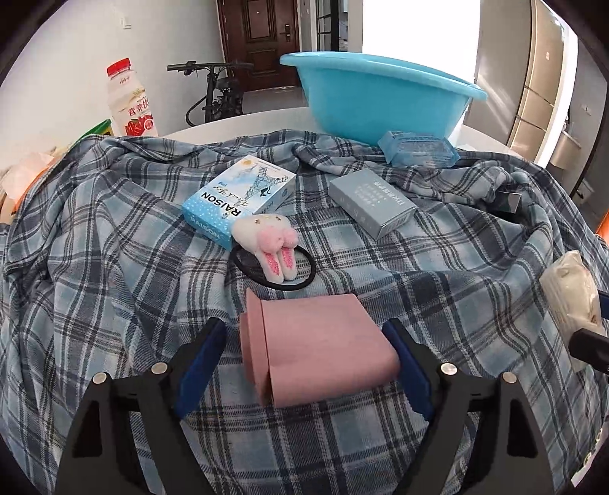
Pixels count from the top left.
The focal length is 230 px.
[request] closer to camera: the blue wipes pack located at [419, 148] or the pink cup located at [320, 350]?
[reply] pink cup
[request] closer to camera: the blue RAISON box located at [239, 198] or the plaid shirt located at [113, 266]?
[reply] plaid shirt
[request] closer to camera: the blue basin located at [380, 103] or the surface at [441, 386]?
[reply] surface at [441, 386]
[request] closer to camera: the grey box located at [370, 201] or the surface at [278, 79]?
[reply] grey box located at [370, 201]
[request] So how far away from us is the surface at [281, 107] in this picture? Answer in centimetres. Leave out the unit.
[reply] 256.1
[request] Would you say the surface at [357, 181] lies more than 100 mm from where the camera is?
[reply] yes
